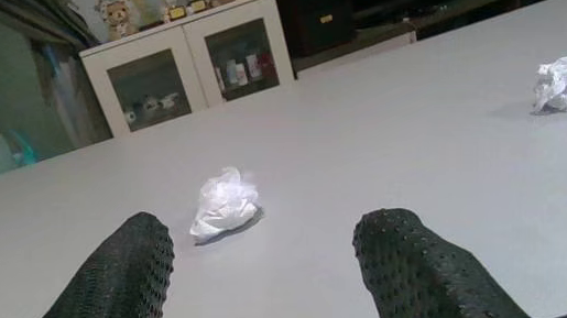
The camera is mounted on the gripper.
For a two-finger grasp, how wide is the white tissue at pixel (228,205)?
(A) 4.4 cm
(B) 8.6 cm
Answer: A
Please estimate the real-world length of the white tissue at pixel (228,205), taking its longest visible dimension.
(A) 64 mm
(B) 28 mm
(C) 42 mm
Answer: A
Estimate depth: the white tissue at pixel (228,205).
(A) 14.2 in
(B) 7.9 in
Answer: A
